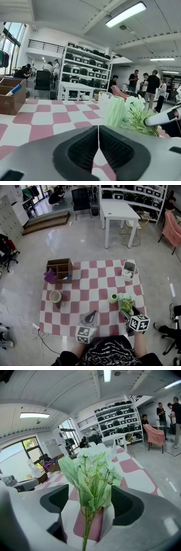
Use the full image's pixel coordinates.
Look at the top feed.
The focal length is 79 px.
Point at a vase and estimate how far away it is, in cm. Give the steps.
Pixel: (115, 111)
Endpoints: (104, 109), (124, 112)
Size in the image = sqrt((124 - 104)^2 + (112 - 109)^2) = 20 px
Physical size: about 5.4 cm
Distance = focal length * physical size / size in the image = 79 * 5.4 / 20 = 21.3 cm
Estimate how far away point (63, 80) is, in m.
2.532
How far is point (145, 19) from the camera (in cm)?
162.2
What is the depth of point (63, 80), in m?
2.527
